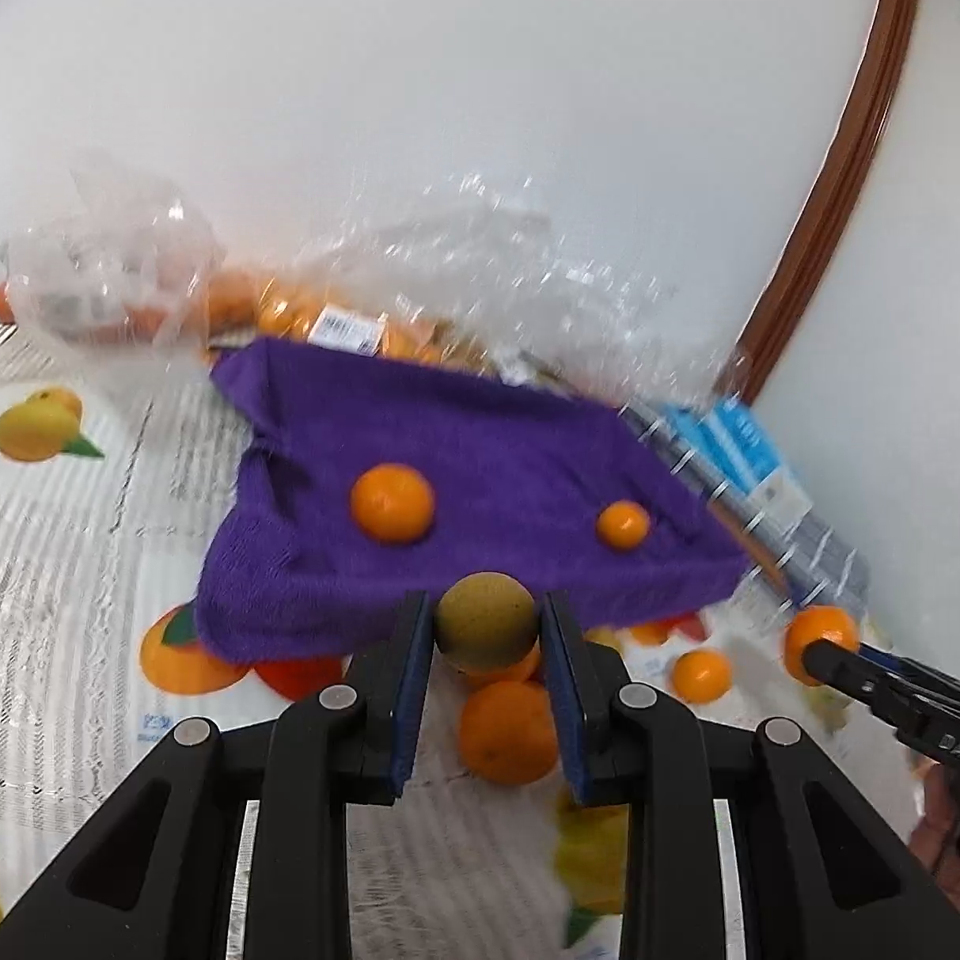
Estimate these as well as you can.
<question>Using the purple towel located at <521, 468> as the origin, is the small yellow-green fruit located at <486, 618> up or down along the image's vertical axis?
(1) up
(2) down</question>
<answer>2</answer>
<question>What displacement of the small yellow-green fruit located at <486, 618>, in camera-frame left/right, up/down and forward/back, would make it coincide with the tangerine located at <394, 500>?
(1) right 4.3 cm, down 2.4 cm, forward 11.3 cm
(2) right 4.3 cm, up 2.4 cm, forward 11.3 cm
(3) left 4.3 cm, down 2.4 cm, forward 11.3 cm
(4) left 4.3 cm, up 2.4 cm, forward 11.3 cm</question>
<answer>4</answer>
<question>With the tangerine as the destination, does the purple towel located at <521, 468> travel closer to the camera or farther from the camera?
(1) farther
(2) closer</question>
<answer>2</answer>
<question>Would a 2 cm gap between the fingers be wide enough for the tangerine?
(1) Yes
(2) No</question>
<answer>2</answer>
